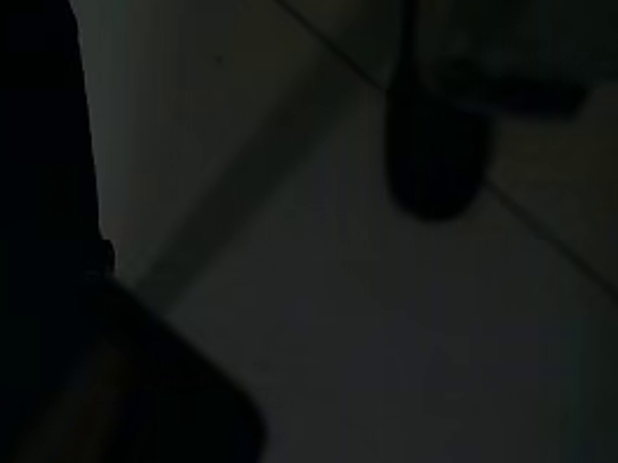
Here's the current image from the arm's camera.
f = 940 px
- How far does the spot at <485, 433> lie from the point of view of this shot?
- 64.4 centimetres
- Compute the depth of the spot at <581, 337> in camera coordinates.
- 64.1 centimetres
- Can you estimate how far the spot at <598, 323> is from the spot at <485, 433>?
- 10.9 centimetres
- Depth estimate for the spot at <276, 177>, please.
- 65.9 centimetres
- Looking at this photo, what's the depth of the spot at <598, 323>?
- 64.1 centimetres
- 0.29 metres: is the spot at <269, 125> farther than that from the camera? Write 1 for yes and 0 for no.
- 1
